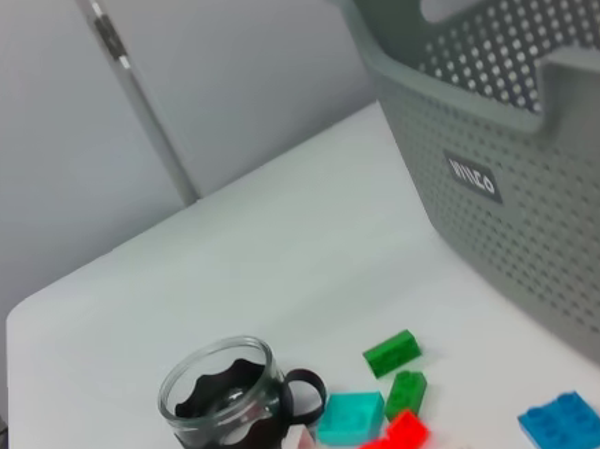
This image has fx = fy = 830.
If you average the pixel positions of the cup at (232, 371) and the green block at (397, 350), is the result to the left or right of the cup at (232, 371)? right
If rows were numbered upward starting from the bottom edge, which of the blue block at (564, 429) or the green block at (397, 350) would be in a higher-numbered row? the green block
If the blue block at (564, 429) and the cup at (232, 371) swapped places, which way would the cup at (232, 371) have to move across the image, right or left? right
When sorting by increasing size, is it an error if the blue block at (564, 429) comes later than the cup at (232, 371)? yes
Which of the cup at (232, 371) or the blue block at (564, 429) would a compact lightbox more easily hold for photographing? the blue block
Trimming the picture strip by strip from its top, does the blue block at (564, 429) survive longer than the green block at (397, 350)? yes
